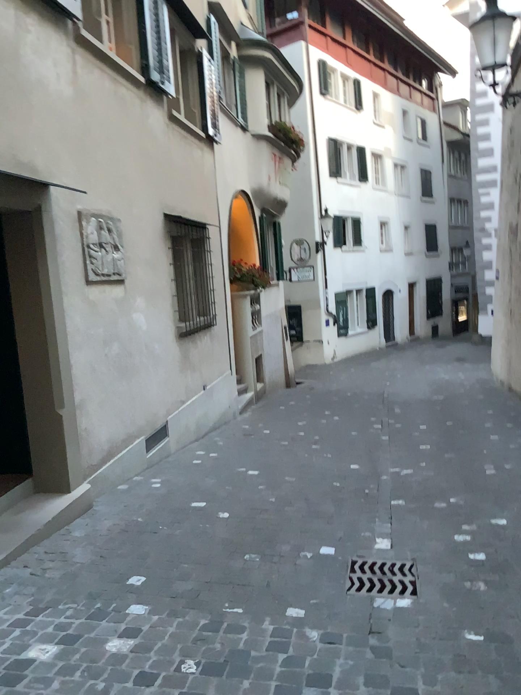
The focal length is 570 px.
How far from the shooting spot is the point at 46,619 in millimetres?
2699

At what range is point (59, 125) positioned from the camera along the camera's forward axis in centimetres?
450

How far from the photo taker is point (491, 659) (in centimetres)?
227

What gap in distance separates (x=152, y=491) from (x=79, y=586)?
1803 mm

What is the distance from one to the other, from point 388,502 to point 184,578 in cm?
189

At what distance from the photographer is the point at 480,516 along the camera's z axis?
3953 millimetres

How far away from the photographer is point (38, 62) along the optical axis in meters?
4.27

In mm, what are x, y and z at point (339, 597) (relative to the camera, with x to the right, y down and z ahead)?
(403, 1300, 2900)

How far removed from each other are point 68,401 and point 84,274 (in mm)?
1084

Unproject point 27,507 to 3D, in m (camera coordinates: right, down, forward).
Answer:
(-1.68, 1.22, 4.16)

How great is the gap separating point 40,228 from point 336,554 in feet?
9.95

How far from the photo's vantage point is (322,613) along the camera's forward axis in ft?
8.93

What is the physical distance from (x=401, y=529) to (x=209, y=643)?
6.05ft

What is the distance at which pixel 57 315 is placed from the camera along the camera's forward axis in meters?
4.31

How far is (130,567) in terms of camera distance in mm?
3305

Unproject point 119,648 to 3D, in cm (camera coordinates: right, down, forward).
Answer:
(-59, 130, 241)

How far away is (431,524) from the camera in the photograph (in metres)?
3.92
